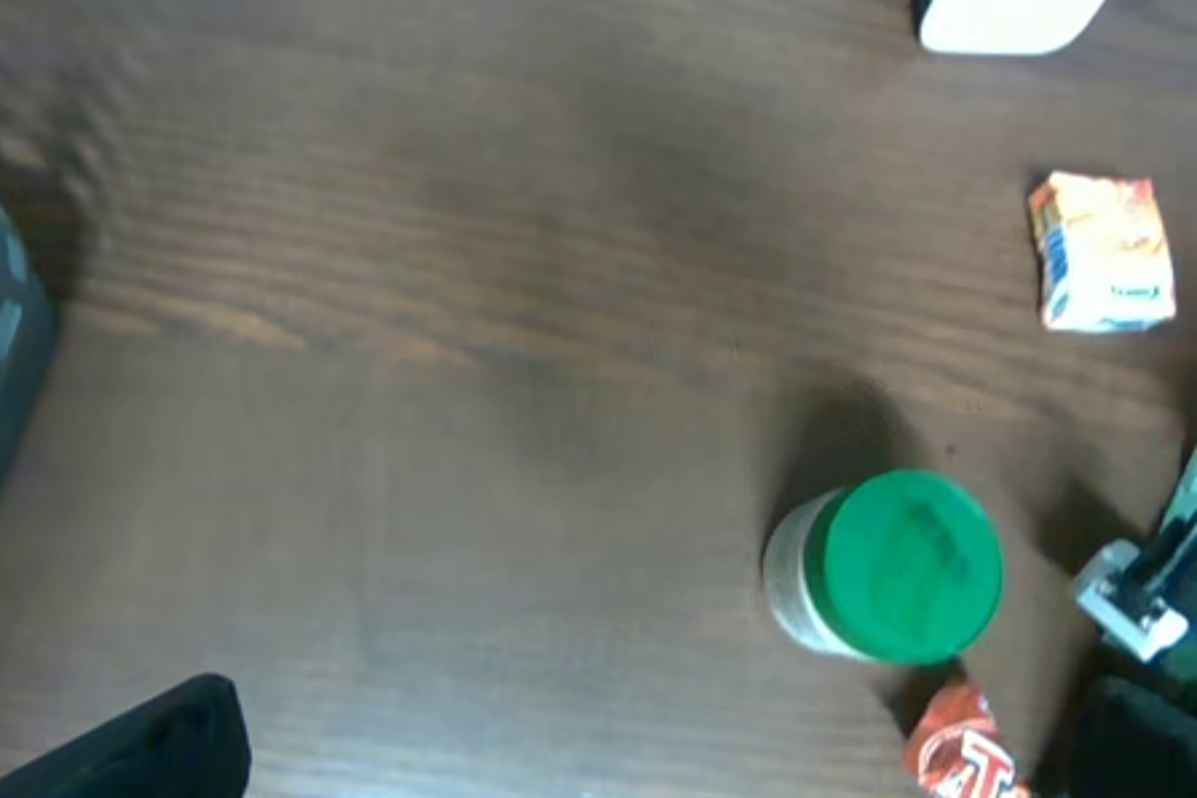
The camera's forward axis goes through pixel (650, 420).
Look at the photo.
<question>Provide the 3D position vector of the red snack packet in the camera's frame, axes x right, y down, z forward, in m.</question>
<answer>(0.122, 0.138, 0.348)</answer>
